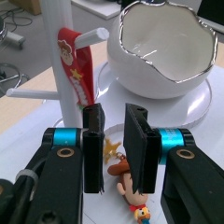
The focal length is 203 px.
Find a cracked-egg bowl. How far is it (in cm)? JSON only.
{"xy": [162, 50], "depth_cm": 29.5}
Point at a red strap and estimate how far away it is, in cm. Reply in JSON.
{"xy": [78, 70], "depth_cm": 14.2}
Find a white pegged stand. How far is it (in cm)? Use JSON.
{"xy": [61, 70], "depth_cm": 15.9}
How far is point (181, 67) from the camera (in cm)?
27.8
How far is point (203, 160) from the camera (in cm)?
6.7
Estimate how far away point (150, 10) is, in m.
0.257
